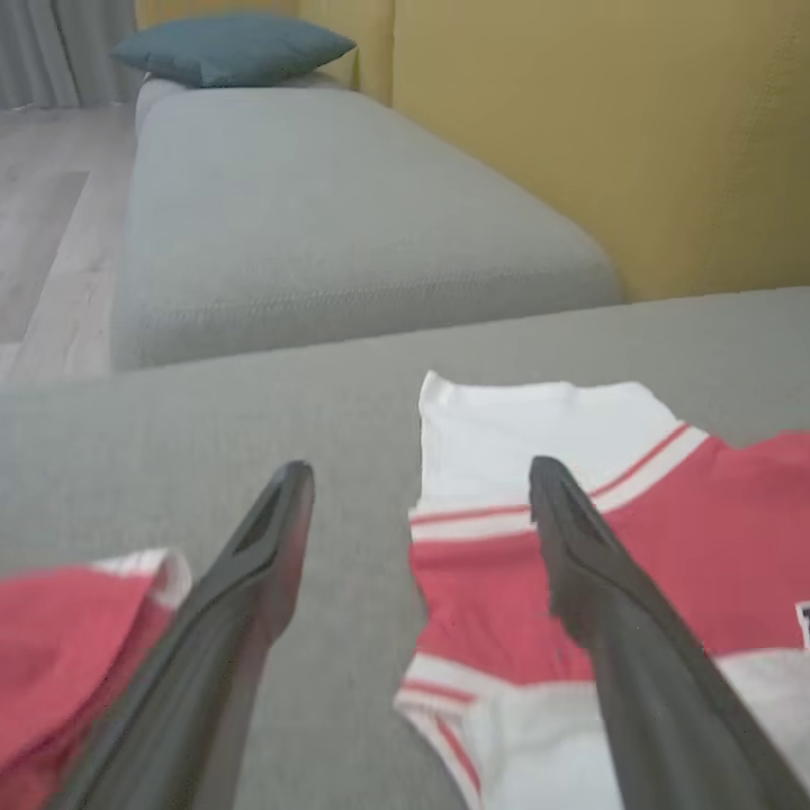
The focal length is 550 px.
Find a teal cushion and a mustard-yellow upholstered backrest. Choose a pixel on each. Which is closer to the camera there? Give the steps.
Teal cushion: pixel (231, 46), depth ≈ 132.0 cm
Mustard-yellow upholstered backrest: pixel (653, 136), depth ≈ 61.6 cm
Compare the depths: 61.6 < 132.0
Closer: mustard-yellow upholstered backrest
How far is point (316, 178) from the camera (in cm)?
68.7
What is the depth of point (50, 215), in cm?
156.4
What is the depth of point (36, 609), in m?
0.184
